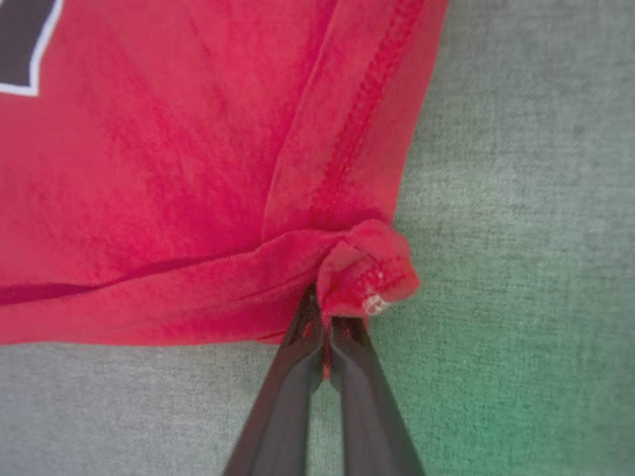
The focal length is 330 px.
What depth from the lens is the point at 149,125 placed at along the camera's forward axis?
0.090 meters

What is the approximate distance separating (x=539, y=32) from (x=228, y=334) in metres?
0.113

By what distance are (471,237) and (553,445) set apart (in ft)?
0.195

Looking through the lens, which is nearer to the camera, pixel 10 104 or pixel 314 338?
pixel 314 338

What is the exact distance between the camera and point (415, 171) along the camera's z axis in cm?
8.0

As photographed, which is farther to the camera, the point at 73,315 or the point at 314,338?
the point at 73,315

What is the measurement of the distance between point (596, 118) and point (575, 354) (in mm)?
57

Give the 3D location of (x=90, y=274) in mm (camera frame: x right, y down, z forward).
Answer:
(-70, 11, 101)

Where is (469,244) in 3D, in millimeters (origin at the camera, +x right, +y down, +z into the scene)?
(37, 2, 79)

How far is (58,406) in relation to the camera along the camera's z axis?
118mm

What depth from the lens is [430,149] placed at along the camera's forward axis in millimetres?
79

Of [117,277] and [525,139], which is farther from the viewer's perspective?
[117,277]

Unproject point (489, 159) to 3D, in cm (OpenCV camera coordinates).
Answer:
(4.1, -1.9, 7.7)

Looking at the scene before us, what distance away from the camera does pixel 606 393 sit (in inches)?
3.02

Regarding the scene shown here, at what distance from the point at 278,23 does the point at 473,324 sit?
0.292 ft

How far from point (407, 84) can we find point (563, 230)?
0.051 m

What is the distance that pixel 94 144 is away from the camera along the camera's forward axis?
0.094 metres

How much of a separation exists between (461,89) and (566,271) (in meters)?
0.050

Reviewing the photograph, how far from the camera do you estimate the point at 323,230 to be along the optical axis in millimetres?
84

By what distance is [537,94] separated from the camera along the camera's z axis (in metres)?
0.075

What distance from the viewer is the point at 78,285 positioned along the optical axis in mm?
103
